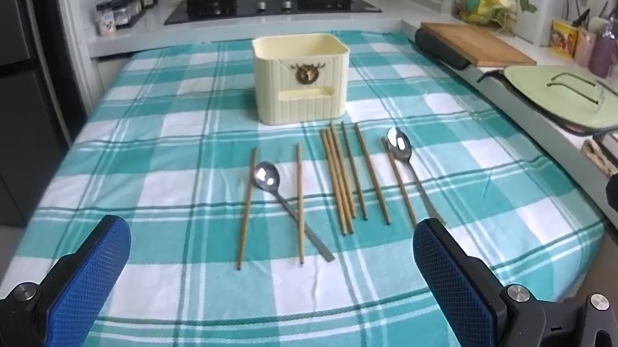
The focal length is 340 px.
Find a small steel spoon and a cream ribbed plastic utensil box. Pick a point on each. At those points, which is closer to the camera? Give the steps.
Small steel spoon: pixel (267, 180), depth ~ 45.6 cm
Cream ribbed plastic utensil box: pixel (301, 74), depth ~ 55.0 cm
Compare the depths: 45.6 < 55.0
Closer to the camera: small steel spoon
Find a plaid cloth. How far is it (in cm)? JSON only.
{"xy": [350, 337], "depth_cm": 26.3}
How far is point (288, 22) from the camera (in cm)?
100.1
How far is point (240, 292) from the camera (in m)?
0.32
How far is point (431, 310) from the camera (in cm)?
27.5
